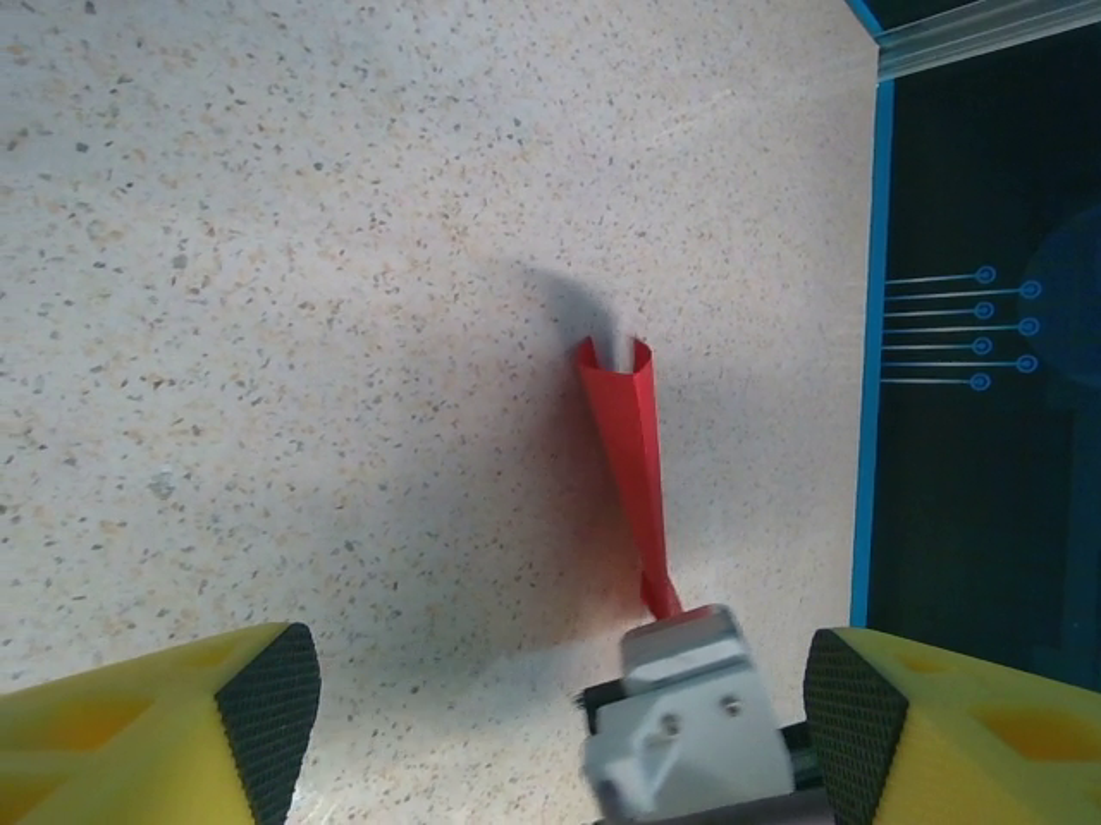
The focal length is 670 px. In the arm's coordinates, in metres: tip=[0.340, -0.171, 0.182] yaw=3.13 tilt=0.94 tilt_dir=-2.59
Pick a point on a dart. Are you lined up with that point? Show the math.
Dart: at (628, 447)
Where the gripper would land if lowered vertically: (145, 511)
Gap right in the picture: about 0.209 m
Gap up in the picture: about 0.009 m
Picture right, in the arm's axes = (cos(yaw), sin(yaw)) = (cos(3.13), sin(3.13)) = (-1.000, 0.012)
Picture up, in the arm's axes = (-sin(yaw), cos(yaw)) = (-0.012, -1.000)
Move = gap right * picture right + gap up * picture up = 0.209 * (-1.000, 0.012) + 0.009 * (-0.012, -1.000) = (-0.209, -0.006) m
Target = tip + move = (0.340, -0.171) + (-0.209, -0.006) = (0.131, -0.177) m
Length of the move = sqrt((-0.209)^2 + (-0.006)^2) = 0.209 m
Lined up (within 0.02 m)? 0.209 >= 0.02, so no
